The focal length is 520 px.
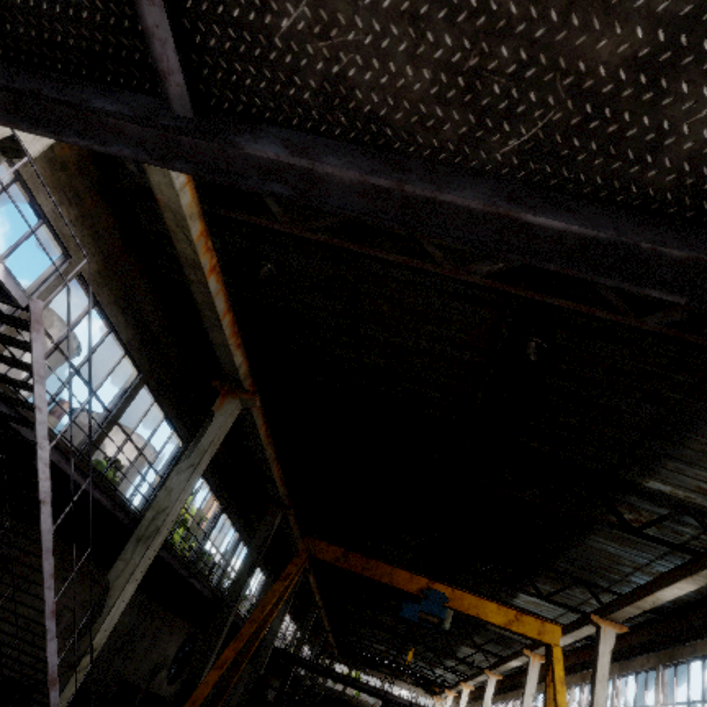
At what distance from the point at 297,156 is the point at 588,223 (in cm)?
120

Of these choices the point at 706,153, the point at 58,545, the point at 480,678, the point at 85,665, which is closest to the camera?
the point at 706,153

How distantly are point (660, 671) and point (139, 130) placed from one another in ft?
77.1

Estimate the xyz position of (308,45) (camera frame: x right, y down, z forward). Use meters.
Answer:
(-0.16, -1.14, 2.03)

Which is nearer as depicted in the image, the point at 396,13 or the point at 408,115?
the point at 396,13

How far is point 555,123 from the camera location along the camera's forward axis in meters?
1.89

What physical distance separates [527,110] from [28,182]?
33.6 feet

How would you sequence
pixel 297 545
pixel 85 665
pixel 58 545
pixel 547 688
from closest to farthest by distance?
pixel 85 665
pixel 58 545
pixel 547 688
pixel 297 545

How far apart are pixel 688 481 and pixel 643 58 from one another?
13752mm

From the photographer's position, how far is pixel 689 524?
13.8 meters

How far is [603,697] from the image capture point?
1557 cm

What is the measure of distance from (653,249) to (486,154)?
732 mm

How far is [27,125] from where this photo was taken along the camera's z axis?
108 inches

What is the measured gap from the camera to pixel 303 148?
89.1 inches

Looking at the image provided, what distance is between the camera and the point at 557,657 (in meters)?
15.9

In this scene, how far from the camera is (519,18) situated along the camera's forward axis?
170 centimetres

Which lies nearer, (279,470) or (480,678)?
(279,470)

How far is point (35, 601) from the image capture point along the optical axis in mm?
12737

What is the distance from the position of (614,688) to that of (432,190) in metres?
26.6

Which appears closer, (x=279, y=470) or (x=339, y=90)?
(x=339, y=90)

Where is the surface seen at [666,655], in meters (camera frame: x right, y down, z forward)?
(11.49, 11.06, 17.87)

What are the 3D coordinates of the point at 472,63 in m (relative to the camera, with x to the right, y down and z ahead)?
(0.42, -1.00, 1.85)

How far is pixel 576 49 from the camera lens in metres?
1.69
